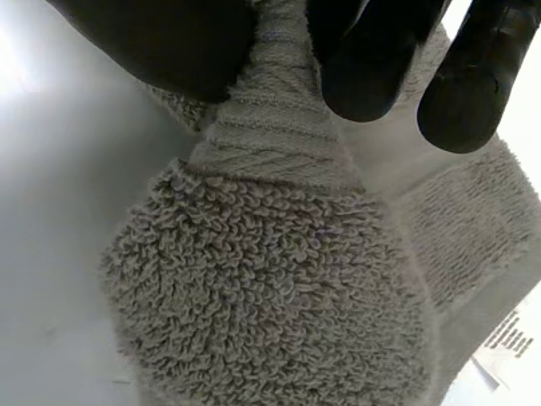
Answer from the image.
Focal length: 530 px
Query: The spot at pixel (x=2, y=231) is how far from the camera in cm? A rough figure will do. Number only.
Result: 17
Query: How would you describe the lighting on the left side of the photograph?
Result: The upper left is very bright, with a glare on the pale surface.
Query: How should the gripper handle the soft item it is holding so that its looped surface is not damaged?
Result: It should grip the fabric gently and avoid snagging or pulling the loops.
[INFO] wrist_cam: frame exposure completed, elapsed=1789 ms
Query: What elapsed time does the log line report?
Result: 1789 ms
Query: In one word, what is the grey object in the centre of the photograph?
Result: Towel
